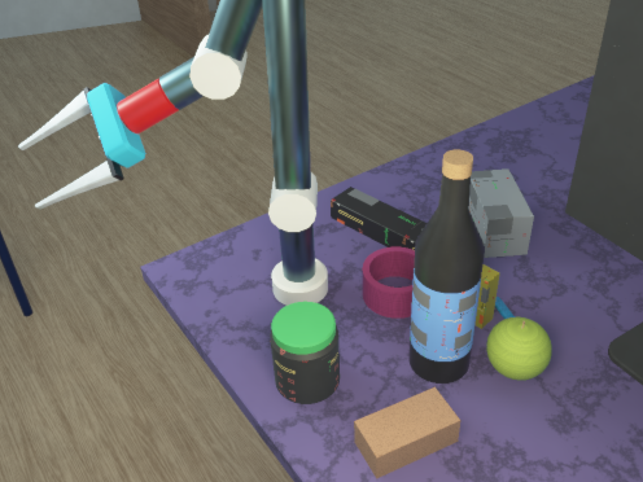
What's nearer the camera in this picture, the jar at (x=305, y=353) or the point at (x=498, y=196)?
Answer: the jar at (x=305, y=353)
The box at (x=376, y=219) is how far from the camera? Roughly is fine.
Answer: 42 inches
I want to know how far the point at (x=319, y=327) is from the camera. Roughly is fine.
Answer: 31 inches
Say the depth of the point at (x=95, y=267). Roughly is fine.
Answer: 89 inches
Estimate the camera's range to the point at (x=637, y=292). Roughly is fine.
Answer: 38 inches
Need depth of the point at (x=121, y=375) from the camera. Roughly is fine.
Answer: 74 inches
